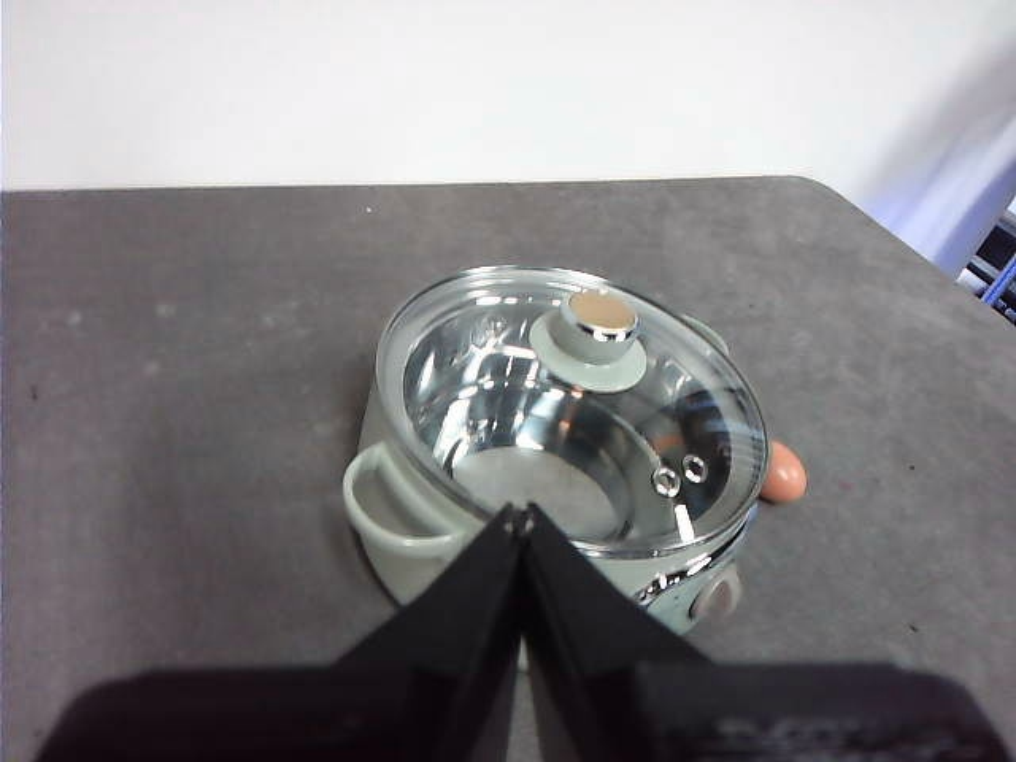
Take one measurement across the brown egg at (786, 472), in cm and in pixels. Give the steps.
True span ≈ 4.2 cm
Edges: (780, 502), (792, 451)
Span in pixels = √((792 - 780)² + (502 - 451)²) = 52 px
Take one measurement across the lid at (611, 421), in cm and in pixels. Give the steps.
True span ≈ 23.5 cm
Edges: (380, 342), (763, 473)
Span in pixels = √((763 - 380)² + (473 - 342)²) = 405 px
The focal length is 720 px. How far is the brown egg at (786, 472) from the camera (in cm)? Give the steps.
Depth = focal length × true span / span in pixels = 720 × 4.2 / 52 = 58.2 cm
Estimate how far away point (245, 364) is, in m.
0.58
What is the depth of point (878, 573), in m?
0.56
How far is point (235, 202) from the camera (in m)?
0.74
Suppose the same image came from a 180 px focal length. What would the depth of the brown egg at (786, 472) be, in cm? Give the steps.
Depth = focal length × true span / span in pixels = 180 × 4.2 / 52 = 14.5 cm
